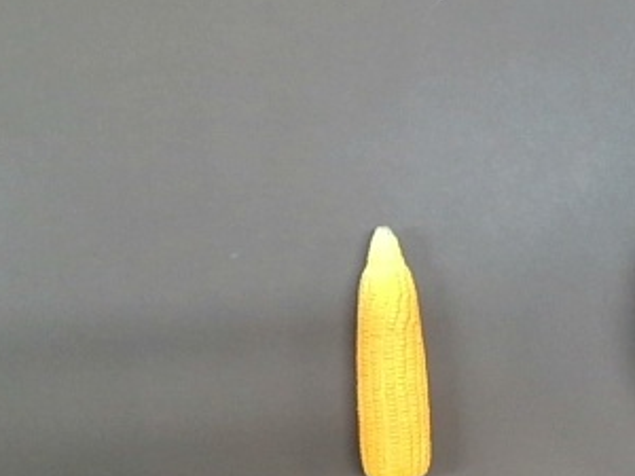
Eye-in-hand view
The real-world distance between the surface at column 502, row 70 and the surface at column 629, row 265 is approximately 17 centimetres.
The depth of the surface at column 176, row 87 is 61 centimetres.
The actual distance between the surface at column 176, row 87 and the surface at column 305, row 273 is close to 16 centimetres.
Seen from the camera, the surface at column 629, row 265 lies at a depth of 57 centimetres.
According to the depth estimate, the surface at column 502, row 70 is 58 centimetres from the camera.
